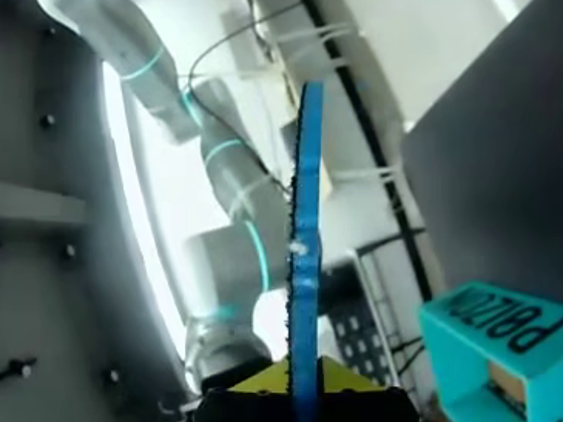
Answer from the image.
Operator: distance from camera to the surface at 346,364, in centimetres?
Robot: 260
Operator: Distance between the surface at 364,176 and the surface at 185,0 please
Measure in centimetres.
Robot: 315
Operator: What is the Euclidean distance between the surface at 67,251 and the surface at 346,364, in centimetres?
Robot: 282
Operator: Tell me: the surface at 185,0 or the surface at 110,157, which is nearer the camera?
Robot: surface at 110,157
